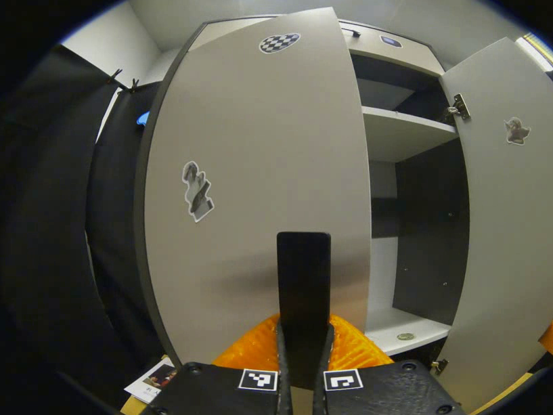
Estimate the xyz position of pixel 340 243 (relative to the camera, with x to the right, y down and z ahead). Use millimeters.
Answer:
(68, 44, 221)

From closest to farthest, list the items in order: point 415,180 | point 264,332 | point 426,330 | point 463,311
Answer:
point 264,332 < point 463,311 < point 426,330 < point 415,180

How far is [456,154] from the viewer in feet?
0.90

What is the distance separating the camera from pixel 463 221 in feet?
0.89

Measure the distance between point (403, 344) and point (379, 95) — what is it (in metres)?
0.60

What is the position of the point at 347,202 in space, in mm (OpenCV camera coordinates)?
(77, -6, 225)

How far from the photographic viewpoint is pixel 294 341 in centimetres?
9.2

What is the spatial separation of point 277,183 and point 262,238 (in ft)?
0.22

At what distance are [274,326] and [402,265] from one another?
1.671 feet

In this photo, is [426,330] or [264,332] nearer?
[264,332]

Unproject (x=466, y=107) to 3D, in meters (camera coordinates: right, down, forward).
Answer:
(0.296, -0.198, 0.212)

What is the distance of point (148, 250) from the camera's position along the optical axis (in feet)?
0.70

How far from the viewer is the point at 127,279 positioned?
569mm

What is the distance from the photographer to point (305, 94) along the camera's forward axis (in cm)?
23.3

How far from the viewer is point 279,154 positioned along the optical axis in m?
0.23

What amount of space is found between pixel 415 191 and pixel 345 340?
460 mm

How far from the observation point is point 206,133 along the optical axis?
22.5 centimetres

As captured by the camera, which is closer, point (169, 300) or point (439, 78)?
point (169, 300)

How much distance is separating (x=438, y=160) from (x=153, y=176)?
1.569ft

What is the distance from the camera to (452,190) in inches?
11.77

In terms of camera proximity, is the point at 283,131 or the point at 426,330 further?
the point at 426,330

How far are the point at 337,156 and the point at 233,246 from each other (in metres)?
0.16

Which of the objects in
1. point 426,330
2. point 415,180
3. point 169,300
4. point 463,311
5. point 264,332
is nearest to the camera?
point 264,332
